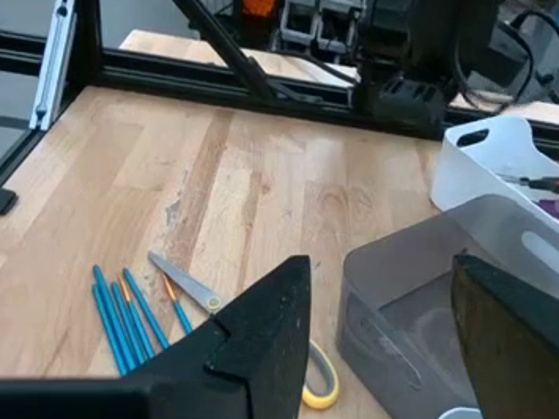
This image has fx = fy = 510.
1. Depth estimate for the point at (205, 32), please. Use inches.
23.4 inches or so.
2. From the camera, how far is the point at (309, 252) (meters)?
Around 0.474 meters.
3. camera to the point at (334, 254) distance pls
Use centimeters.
That's 47.6 centimeters.
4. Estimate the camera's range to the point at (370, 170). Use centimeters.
I'd say 58.8 centimeters.
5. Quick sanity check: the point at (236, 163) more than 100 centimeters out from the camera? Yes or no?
no
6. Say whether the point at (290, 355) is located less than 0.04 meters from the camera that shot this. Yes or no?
no
